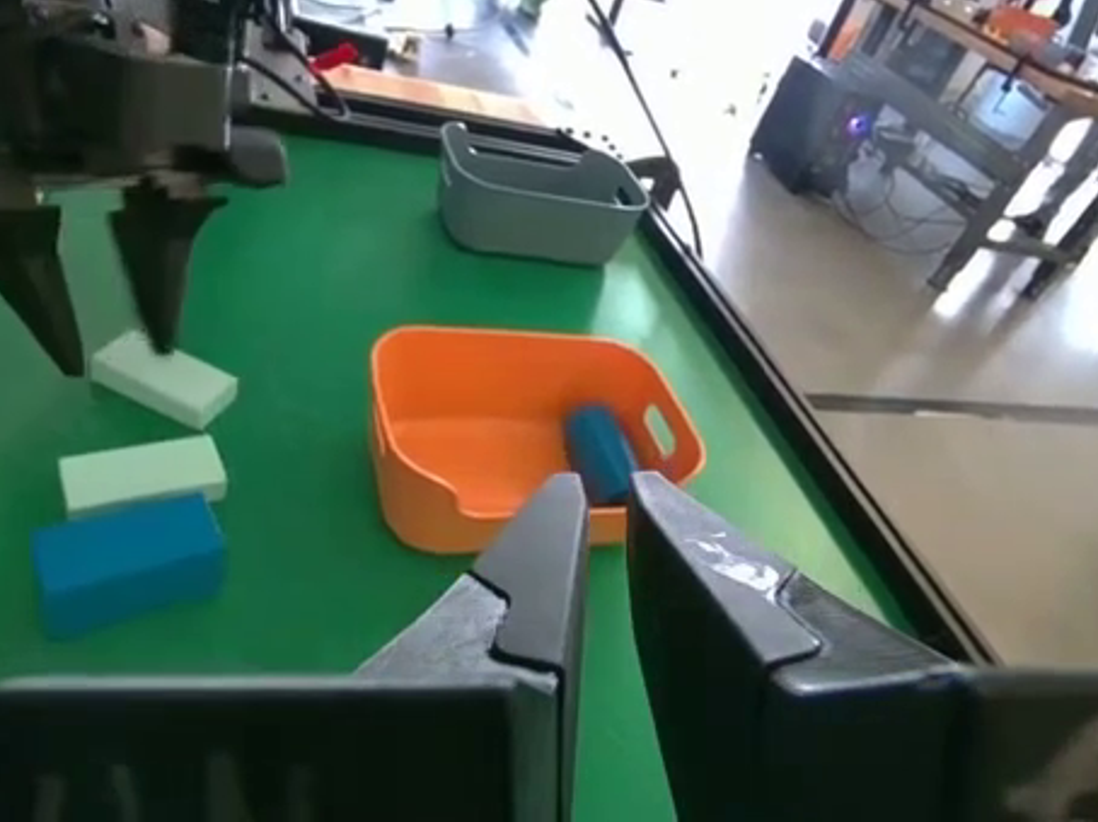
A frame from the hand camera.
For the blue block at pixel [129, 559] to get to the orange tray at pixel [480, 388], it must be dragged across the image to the right.
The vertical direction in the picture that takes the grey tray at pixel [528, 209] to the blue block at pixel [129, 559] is down.
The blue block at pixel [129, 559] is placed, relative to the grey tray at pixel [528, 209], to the left in this shot.
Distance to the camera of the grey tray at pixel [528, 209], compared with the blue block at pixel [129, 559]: farther.
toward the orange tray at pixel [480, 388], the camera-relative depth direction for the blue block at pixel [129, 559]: farther
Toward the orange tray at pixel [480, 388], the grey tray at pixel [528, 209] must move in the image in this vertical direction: down.
